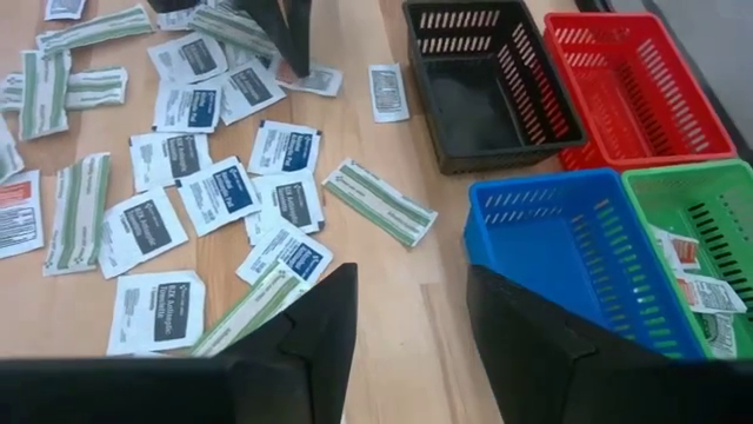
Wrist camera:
If the next step is grabbing the small white packet at (158, 316), which way, right or left in the camera image, should the gripper head? Answer in JSON. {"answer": "left"}
Pushing the printed white packet at (168, 154) from its right side in the image, would it travel toward the edge or the middle of the photo? Answer in JSON. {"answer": "the edge"}
